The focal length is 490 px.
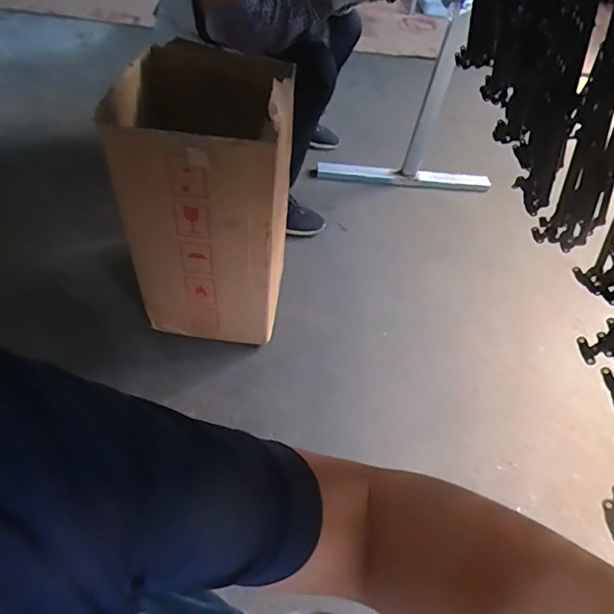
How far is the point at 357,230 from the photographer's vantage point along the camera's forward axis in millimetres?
1466

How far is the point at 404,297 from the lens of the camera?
4.326 feet

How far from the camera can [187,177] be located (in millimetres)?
800

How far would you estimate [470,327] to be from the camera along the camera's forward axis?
127.2 cm

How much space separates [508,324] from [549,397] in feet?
0.673

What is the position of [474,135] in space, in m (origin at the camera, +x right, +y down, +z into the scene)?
(0.570, -0.581, 1.670)

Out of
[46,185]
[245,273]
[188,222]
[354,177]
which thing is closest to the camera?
[188,222]

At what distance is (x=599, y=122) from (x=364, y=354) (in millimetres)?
794

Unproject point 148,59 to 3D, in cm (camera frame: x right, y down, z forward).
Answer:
(-27.1, -42.3, 84.2)

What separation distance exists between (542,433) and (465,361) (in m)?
0.237

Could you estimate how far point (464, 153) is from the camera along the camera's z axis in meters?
1.716

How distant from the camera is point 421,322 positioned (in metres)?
1.280

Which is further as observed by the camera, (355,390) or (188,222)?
(355,390)

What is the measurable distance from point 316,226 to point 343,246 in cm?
9.7

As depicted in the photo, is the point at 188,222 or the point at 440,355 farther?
the point at 440,355

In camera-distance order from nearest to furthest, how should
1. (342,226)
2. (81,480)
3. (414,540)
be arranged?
(81,480) → (414,540) → (342,226)

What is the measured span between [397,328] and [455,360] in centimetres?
16.4

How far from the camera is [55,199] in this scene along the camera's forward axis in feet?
3.919

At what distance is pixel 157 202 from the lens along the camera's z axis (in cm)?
85.0

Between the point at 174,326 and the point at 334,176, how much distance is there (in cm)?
77.3

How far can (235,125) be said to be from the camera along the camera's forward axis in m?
1.031

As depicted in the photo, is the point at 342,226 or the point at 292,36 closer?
the point at 292,36

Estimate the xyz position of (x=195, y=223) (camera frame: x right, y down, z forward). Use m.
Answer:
(-0.199, -0.149, 0.876)
